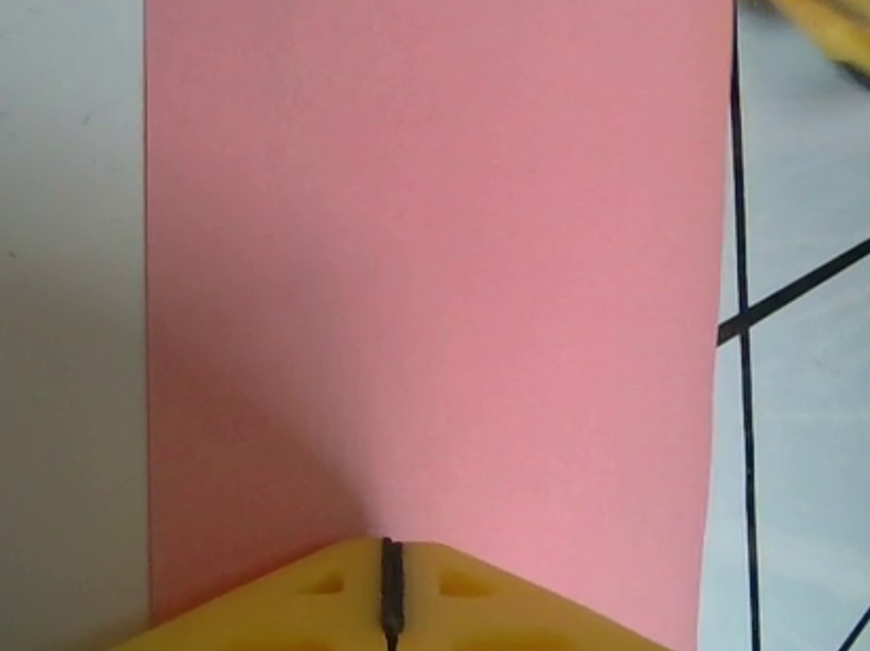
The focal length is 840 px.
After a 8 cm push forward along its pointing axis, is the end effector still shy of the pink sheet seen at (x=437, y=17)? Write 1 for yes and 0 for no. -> 0
